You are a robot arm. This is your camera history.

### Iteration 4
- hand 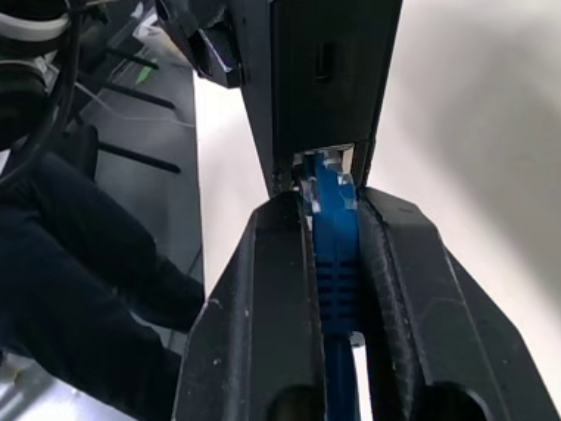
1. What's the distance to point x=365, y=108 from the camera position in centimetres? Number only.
9.3

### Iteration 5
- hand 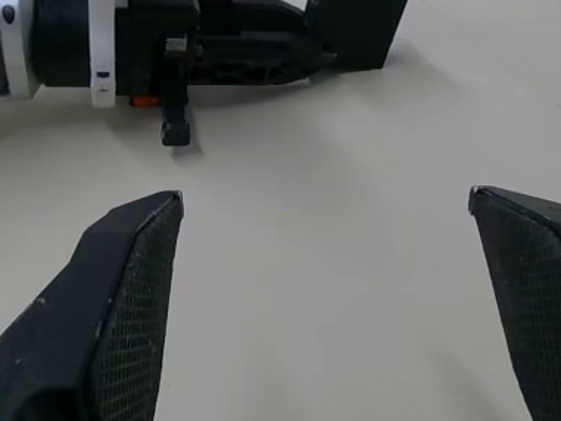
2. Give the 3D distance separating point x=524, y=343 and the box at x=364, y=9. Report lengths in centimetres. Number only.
22.1
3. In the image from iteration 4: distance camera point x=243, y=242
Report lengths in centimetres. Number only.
7.7
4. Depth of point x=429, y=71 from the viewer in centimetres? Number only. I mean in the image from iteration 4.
27.4
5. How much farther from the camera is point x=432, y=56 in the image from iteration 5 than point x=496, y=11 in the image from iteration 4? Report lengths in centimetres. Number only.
4.5
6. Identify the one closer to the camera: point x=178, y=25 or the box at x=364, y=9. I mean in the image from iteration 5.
point x=178, y=25
